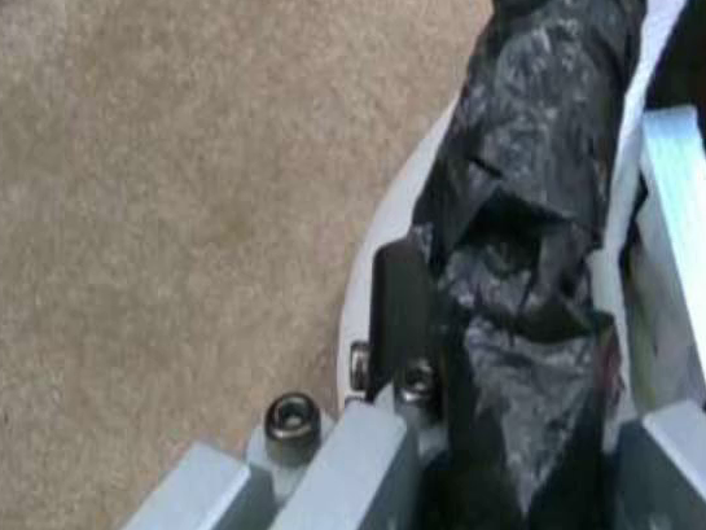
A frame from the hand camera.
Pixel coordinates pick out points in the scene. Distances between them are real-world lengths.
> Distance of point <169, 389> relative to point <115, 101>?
5.5 inches
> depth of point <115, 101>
15.6 inches
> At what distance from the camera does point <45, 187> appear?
14.8 inches
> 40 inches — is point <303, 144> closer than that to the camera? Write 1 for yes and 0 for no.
1
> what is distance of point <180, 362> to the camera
14.4 inches
